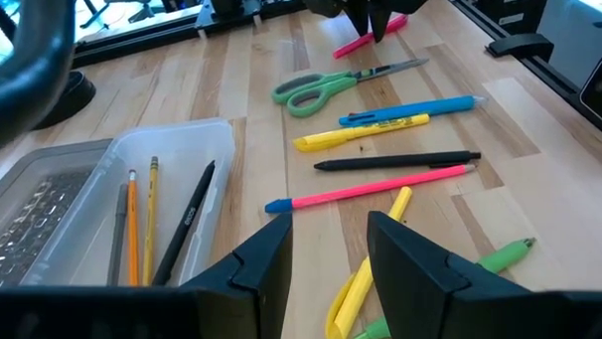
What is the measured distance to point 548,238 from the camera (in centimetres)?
21.9

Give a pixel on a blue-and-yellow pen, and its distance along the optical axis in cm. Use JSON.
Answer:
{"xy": [410, 111], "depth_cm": 32.3}

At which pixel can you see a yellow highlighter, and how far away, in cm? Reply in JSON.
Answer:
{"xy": [358, 132], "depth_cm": 32.2}

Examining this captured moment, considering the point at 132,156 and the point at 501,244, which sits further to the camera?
the point at 132,156

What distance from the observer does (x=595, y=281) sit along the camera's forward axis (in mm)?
195

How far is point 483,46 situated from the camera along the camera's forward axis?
0.396 metres

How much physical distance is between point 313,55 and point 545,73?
28.2 centimetres

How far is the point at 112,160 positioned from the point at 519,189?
376mm

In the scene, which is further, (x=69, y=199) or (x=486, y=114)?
(x=69, y=199)

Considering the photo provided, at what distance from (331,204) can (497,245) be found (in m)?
0.126

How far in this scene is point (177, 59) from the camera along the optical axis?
1.844ft

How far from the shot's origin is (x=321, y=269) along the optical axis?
0.238 m

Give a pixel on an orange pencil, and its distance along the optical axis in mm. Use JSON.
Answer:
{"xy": [132, 227], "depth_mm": 291}

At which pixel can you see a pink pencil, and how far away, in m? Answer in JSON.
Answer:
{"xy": [373, 189], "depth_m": 0.273}

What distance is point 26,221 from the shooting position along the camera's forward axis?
33.7 cm

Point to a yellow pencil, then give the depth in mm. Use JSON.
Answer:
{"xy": [152, 218], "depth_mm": 297}

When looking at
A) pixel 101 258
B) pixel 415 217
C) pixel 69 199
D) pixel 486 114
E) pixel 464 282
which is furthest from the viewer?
pixel 69 199

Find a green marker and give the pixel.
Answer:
(484, 263)

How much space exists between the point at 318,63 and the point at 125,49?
409 millimetres

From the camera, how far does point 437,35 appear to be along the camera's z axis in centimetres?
43.6

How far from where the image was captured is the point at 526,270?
0.679 ft

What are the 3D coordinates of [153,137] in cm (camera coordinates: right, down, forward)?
(-16.0, -3.4, 34.9)

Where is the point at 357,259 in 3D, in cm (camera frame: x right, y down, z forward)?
(4.2, 6.7, 23.8)
